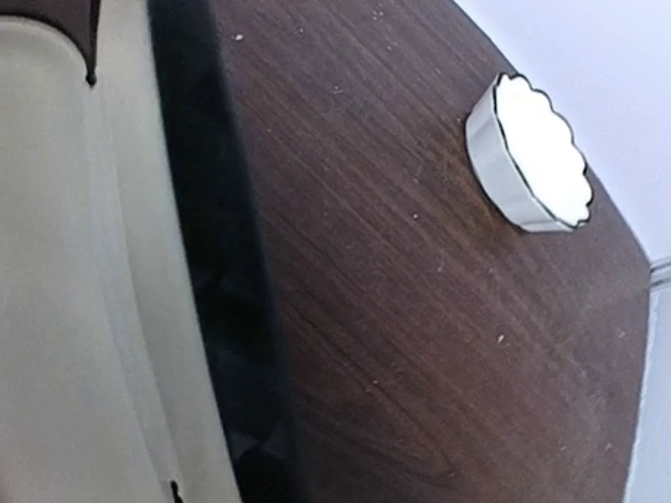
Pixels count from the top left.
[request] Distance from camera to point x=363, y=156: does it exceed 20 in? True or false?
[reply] false
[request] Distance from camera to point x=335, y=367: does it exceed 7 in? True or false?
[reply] true
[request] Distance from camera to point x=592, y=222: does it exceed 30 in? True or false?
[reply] false
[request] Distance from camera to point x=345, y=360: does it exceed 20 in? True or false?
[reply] false
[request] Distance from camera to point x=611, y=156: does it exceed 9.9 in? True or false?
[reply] true
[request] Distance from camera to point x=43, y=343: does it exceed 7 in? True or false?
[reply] false
